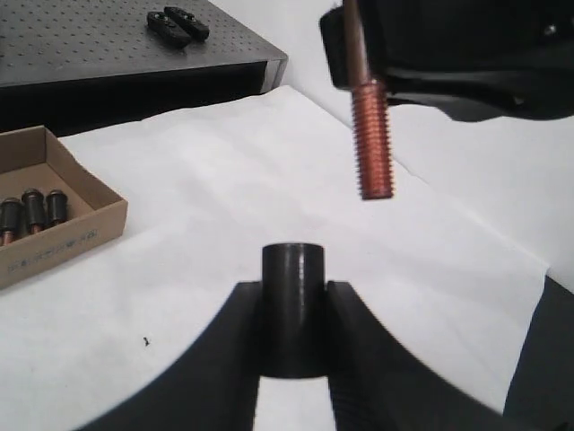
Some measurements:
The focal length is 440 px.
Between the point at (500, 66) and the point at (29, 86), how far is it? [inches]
22.0 in
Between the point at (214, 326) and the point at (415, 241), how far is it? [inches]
23.0 in
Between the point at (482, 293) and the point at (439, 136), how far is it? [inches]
10.8 in
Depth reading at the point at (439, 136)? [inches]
29.5 in
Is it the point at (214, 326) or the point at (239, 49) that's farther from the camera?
the point at (239, 49)
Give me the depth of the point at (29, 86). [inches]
20.8 in
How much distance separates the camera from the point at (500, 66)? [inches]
4.3 in
